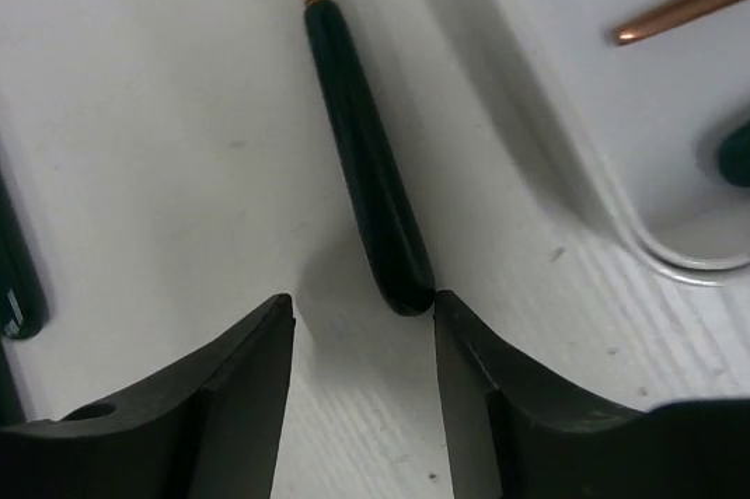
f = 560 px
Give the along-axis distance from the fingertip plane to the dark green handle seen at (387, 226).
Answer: 0.4 inches from the fingertips.
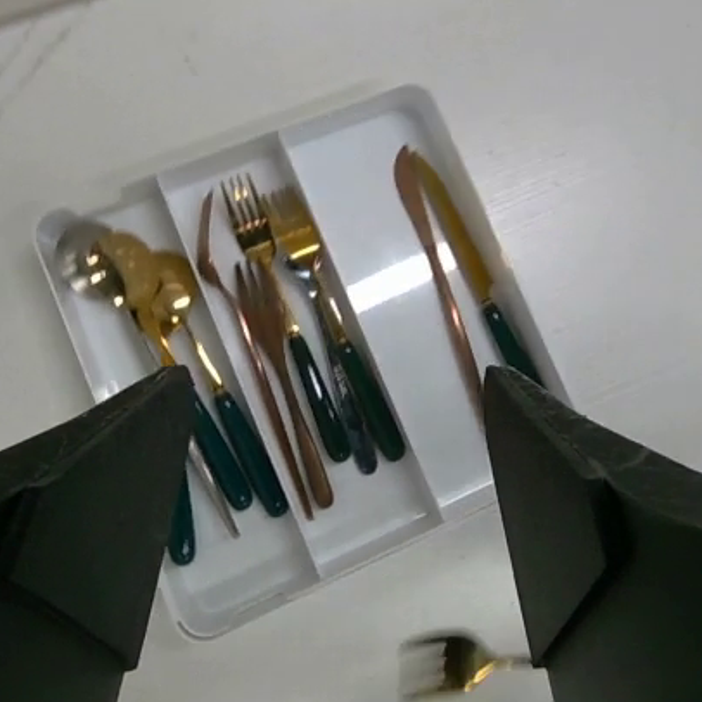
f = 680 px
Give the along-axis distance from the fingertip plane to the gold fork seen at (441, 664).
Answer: 0.4 inches from the fingertips.
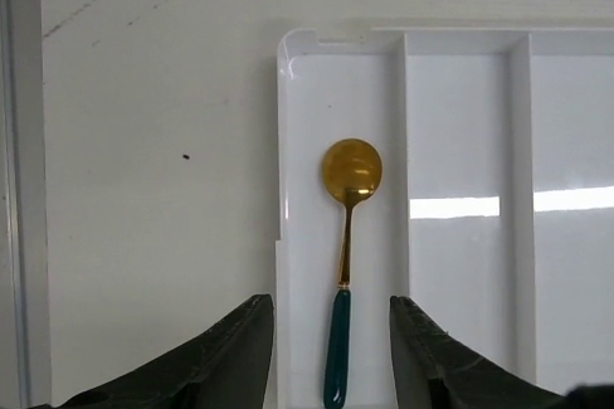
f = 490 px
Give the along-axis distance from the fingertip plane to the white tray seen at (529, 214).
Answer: 6.0 inches from the fingertips.
